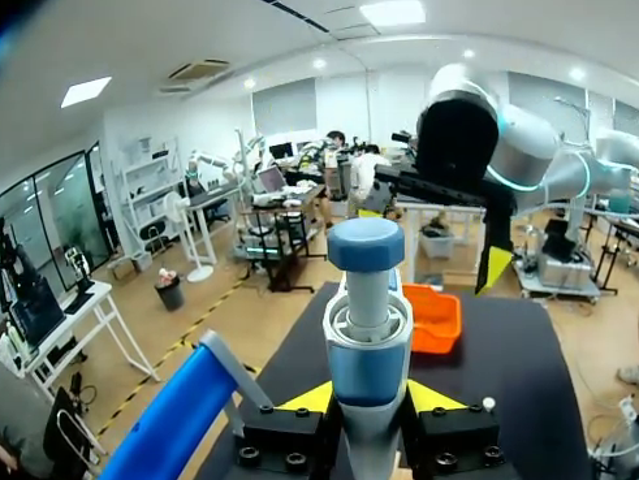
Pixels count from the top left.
What's the depth of the point at (290, 263) in this frame? No need to be exact. Answer: ~2.8 meters.
In terms of distance to the camera, which is greater: the point at (229, 168) or the point at (303, 302)? Answer: The point at (229, 168).
How far from the camera would you say the point at (202, 73) is? No need to be exact. Answer: ~3.4 meters.
Work out how far the point at (203, 251) is from the camera's viewpoint. No need to be exact. Answer: ~3.6 meters.
i need the depth for the point at (165, 336)
No need to be exact. Answer: ~2.0 meters.
Please give distance of the point at (203, 251) from the point at (202, 73). No need to be exact. Answer: ~2.7 meters.
